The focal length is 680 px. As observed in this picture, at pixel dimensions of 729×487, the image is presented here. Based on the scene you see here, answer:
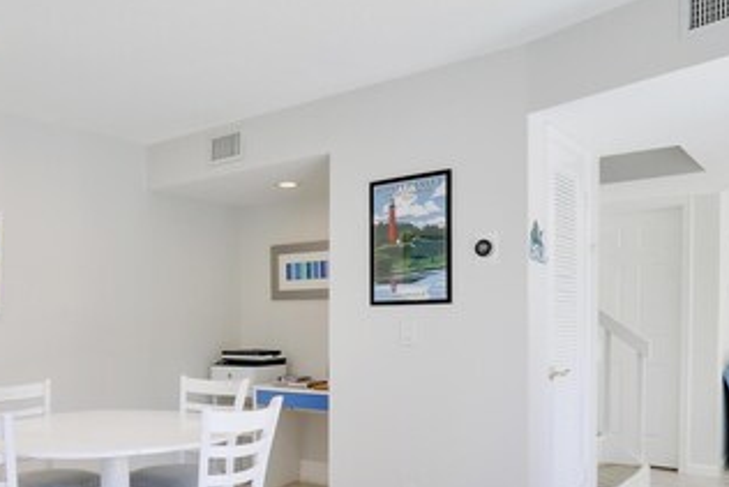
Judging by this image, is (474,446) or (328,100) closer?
(474,446)

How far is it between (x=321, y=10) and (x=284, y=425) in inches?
119

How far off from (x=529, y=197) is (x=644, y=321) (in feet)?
10.5

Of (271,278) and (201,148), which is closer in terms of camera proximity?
(201,148)

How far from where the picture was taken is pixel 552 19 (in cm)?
311

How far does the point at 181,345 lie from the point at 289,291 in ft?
2.93

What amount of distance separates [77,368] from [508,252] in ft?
8.44

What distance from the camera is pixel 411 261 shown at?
3.52 m

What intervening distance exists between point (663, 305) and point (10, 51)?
5093mm

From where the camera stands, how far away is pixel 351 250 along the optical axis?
3.71 metres

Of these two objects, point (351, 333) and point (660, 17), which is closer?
point (660, 17)

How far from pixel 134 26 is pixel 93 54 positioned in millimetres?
362

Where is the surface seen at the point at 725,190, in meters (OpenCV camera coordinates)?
(2.57, -0.34, 5.75)

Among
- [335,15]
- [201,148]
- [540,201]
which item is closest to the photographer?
[335,15]

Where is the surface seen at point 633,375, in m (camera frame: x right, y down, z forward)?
(2.09, 1.09, 5.89)

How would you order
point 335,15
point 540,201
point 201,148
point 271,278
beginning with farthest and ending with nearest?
1. point 271,278
2. point 201,148
3. point 540,201
4. point 335,15

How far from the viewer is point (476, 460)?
10.7 ft

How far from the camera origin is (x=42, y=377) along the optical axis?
12.1ft

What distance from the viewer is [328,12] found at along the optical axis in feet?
9.41

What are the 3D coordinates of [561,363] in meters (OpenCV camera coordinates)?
(0.96, 0.62, 3.64)

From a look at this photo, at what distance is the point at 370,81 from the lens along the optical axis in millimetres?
3680

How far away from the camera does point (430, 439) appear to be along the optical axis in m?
3.37

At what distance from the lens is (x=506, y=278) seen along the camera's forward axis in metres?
3.28
